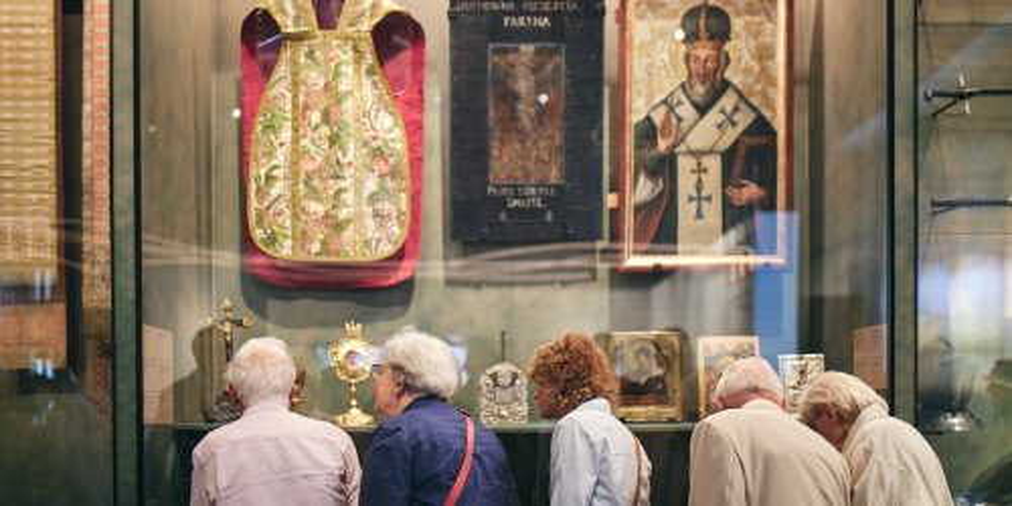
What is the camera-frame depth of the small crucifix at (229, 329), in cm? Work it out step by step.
Opposite edges: (253, 319), (226, 361)
Physical size across the view ≈ 22.1 cm
Apparent size = √((253 − 226)² + (361 − 319)²) = 50 px
Focal length ≈ 1580 px
Depth = focal length × physical size ÷ apparent size = 1580 × 22.1 ÷ 50 = 698.4 cm
